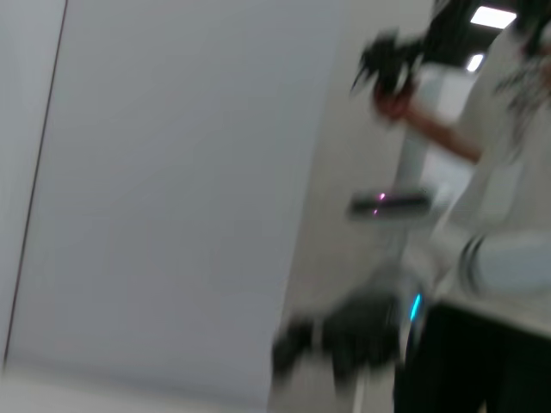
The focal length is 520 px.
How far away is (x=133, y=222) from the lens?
0.795m

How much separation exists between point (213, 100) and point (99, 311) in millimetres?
359

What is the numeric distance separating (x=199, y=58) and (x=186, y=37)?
1.43 inches

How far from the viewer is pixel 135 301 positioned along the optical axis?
78.8 cm

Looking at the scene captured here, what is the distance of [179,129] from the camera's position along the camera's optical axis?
795 millimetres

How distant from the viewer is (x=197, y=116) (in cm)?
79.5

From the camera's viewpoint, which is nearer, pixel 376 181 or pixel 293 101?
pixel 293 101

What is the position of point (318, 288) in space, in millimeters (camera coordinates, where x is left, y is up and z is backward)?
(-174, -287, -1894)

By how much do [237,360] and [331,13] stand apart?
54.2 centimetres

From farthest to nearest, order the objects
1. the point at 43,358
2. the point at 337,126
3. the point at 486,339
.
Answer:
the point at 337,126, the point at 486,339, the point at 43,358

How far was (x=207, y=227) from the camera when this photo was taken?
2.612 feet

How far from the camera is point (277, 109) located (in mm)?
797

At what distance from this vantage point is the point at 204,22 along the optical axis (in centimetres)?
78.7

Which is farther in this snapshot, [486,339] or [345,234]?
[345,234]

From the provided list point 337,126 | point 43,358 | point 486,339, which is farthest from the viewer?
point 337,126

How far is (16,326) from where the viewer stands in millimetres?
778

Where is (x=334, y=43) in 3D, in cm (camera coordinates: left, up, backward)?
(-9.7, 25.1, -79.5)

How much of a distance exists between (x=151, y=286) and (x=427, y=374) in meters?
0.503

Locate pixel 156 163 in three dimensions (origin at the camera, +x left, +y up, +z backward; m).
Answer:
(0.172, 0.069, -0.796)

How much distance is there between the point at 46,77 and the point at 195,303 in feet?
1.294

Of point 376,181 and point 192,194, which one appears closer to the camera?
point 192,194

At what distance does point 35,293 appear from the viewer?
2.565 ft

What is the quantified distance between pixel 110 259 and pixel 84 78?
272 millimetres
